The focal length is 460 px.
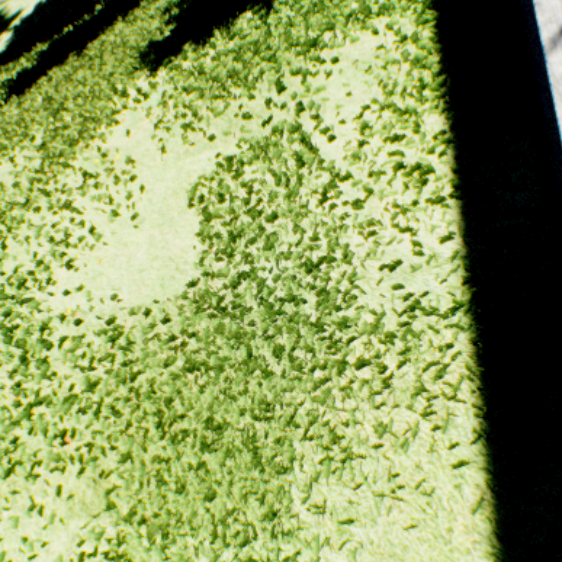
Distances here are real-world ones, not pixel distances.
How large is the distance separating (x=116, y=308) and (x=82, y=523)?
6.74 feet

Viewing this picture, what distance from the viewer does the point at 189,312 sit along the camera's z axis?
170 inches

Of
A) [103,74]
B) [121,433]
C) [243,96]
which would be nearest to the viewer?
[121,433]

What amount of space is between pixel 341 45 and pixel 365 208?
2.51 m

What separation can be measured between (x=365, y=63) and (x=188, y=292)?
3078 mm

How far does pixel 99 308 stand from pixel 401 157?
3397 millimetres

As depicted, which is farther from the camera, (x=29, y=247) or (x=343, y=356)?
(x=29, y=247)

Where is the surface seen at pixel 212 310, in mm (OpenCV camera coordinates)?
(-624, 270, 4194)

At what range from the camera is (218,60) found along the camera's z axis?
6665 mm

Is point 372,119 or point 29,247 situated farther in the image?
point 29,247

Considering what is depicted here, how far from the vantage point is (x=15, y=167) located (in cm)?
790

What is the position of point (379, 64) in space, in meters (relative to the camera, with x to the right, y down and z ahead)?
(1.01, -2.23, 4.95)

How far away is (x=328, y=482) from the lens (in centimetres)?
296

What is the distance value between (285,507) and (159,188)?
403 centimetres

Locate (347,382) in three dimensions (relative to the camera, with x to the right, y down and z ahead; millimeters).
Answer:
(461, 712, 3211)

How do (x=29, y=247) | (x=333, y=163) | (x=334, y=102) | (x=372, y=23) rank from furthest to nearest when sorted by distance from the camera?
(x=29, y=247)
(x=372, y=23)
(x=334, y=102)
(x=333, y=163)

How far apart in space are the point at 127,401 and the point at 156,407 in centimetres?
38

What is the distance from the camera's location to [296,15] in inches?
246

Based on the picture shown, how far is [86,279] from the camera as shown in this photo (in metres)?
5.33

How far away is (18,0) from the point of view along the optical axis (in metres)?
16.6

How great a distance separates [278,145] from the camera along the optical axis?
4916mm

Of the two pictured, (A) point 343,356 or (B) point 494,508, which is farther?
(A) point 343,356

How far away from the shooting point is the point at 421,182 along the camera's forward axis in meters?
3.80
